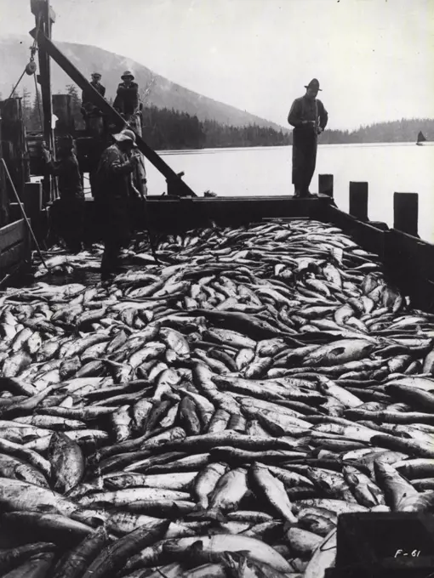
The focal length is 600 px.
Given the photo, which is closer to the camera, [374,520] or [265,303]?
[374,520]

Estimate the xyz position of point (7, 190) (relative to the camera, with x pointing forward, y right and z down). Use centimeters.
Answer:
(978, -343, -161)

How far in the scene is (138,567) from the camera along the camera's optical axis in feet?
8.38

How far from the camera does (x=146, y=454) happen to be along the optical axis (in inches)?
143

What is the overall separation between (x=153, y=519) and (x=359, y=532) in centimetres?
109

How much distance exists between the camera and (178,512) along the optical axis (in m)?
3.00

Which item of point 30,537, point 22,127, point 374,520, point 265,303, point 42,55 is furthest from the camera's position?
point 42,55

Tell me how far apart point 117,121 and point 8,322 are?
791cm

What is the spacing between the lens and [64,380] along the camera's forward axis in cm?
498

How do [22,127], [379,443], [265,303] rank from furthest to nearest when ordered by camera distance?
[22,127]
[265,303]
[379,443]

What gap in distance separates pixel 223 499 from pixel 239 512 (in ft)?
0.49

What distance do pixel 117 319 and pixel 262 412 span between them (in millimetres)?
2786

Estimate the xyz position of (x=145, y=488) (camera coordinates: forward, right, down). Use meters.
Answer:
(3.18, -0.38, 1.06)

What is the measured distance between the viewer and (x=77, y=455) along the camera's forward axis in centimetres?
357

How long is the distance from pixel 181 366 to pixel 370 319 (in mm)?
2417

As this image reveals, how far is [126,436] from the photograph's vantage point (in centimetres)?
393

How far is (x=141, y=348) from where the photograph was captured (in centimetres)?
547

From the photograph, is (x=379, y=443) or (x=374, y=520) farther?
(x=379, y=443)

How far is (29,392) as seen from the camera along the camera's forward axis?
15.2ft

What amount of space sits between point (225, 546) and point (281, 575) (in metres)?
0.27

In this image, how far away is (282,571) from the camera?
2.56 m

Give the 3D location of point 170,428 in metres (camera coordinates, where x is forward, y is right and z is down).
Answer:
(3.94, -0.31, 0.92)

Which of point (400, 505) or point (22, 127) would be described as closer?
point (400, 505)
